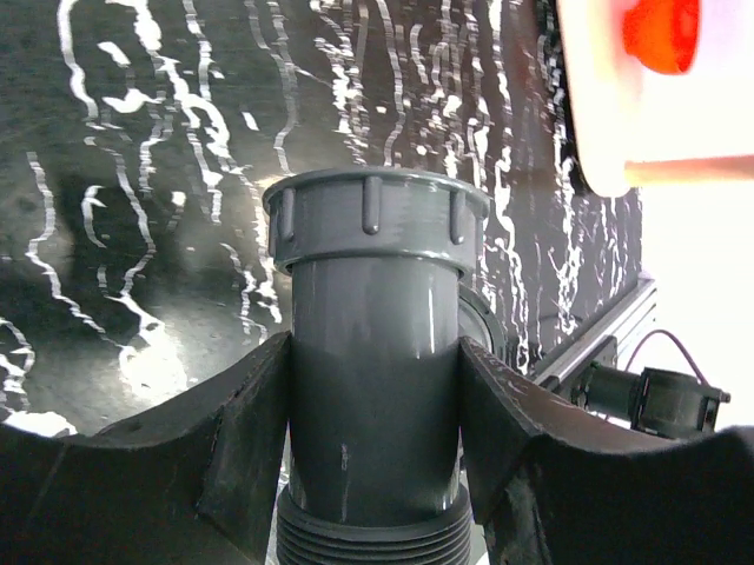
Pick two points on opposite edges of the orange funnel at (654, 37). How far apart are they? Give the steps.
Real span ≈ 8.8 cm
Edge pixels: (623, 37), (698, 37)
Span in the image = 698 − 623 = 75 px
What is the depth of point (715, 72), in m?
0.645
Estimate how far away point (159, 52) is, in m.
0.216
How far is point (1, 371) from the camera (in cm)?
18.9
